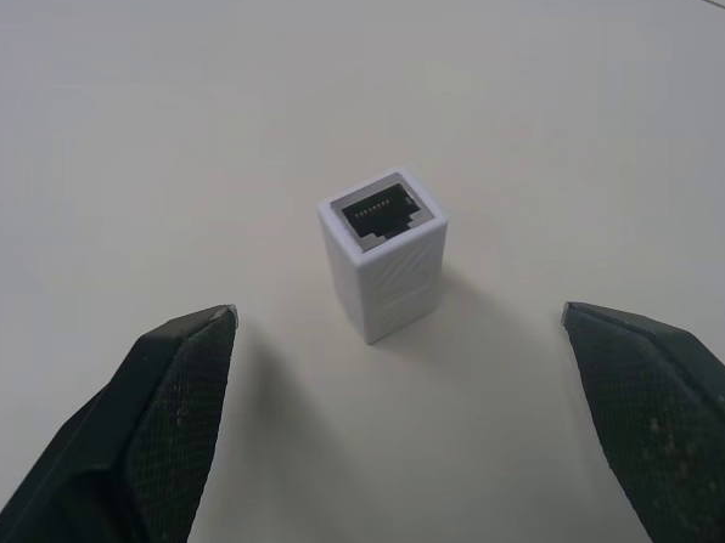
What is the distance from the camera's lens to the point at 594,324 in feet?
0.29

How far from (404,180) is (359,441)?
0.05 meters

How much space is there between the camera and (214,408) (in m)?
0.09

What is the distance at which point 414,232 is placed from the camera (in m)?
0.09

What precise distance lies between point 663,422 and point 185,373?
7.0cm

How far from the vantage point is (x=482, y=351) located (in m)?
0.11

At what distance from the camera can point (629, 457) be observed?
75 millimetres

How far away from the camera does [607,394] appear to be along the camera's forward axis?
82 millimetres

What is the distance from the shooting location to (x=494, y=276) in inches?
4.59

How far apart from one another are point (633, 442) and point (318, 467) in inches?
2.26

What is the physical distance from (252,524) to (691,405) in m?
0.08

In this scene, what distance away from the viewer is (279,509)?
0.299ft

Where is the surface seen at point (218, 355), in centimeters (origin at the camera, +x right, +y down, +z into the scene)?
(-2.6, 1.5, 8.8)

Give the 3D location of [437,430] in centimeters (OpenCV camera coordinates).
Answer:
(1.6, 3.3, 10.0)

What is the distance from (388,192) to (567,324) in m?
0.04

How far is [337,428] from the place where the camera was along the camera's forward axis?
0.329 ft

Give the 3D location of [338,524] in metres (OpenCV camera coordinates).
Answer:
(-0.004, 0.048, 0.090)

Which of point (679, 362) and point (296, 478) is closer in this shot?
point (679, 362)

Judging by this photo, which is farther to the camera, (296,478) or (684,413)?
(296,478)
